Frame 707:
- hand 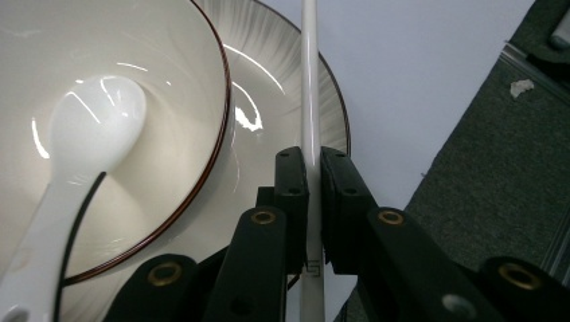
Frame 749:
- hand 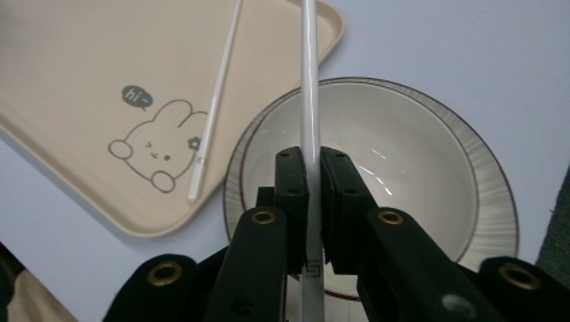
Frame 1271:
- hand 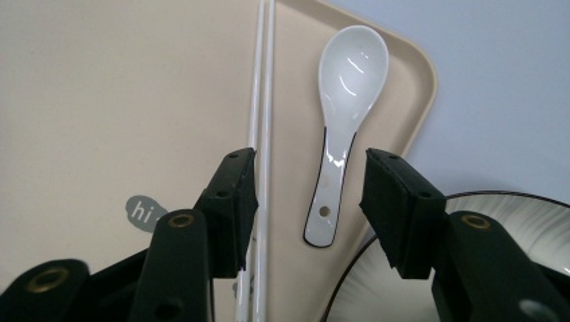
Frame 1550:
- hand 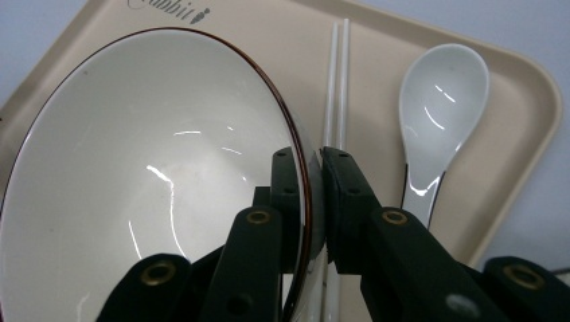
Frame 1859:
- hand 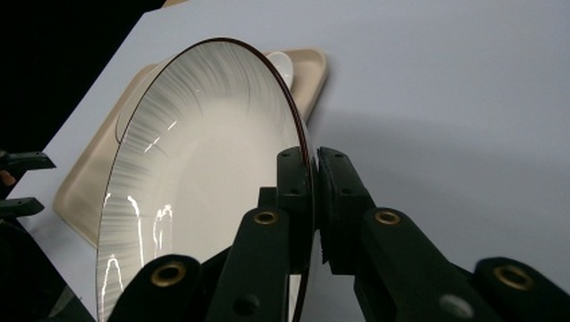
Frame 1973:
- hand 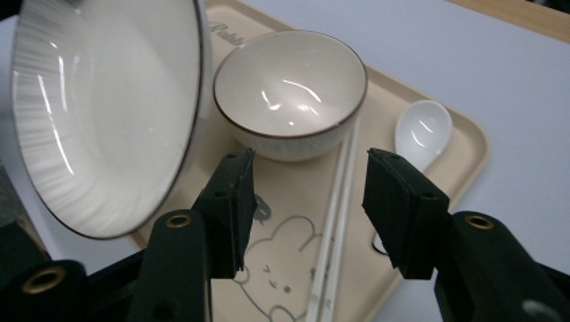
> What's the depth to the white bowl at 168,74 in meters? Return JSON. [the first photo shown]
{"estimate_m": 0.138}
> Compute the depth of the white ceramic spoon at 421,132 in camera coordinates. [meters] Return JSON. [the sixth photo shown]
{"estimate_m": 0.242}
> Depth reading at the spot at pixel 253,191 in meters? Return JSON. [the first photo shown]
{"estimate_m": 0.158}
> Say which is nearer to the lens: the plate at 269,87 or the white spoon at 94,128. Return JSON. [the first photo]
{"estimate": "white spoon"}
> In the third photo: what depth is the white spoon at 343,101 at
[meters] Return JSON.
{"estimate_m": 0.182}
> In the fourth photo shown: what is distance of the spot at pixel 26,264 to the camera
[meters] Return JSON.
{"estimate_m": 0.141}
